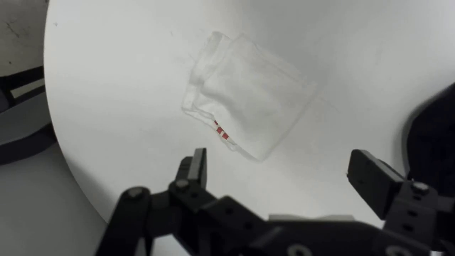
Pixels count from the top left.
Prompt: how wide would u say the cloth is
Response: Looks like 18.8 centimeters.

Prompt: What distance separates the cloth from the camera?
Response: I'd say 41.8 centimeters.

